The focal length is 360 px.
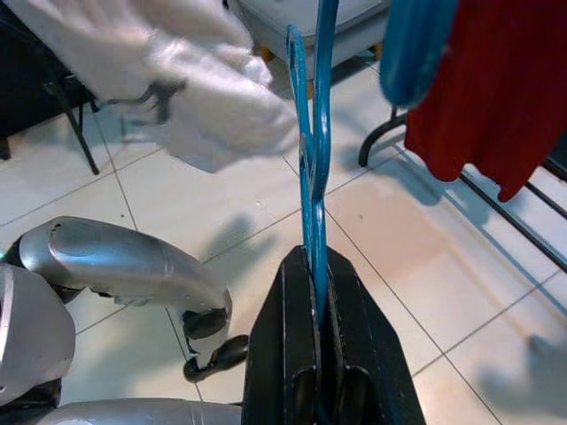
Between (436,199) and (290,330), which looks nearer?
(290,330)

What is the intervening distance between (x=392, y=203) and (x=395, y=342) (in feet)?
3.313

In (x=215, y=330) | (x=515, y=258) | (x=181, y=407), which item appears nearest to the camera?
(x=181, y=407)

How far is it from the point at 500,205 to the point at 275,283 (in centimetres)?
107.8

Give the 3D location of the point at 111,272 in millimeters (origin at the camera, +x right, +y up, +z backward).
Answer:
(-202, -78, -424)

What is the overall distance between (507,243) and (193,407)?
860 millimetres

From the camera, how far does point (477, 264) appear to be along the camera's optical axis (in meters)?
0.897

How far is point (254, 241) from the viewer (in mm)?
1046

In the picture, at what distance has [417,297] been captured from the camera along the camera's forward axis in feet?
2.880

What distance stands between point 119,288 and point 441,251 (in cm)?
78.4

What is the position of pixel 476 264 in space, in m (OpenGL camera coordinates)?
(0.484, -0.146, -0.897)

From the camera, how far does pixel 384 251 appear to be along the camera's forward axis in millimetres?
957

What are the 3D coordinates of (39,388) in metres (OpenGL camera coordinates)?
(-0.212, -0.159, -0.315)

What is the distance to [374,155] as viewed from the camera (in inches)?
45.29

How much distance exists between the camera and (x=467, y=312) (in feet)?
2.755

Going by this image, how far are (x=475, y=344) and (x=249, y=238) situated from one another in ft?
2.050

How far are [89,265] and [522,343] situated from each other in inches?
34.25

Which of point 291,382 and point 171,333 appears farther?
point 171,333

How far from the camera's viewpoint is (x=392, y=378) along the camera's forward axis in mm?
65

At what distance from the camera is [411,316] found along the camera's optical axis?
0.857 metres

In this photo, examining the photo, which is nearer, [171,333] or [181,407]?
[181,407]

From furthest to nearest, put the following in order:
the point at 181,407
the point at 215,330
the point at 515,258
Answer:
the point at 515,258 → the point at 215,330 → the point at 181,407

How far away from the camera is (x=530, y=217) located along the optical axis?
0.942 meters
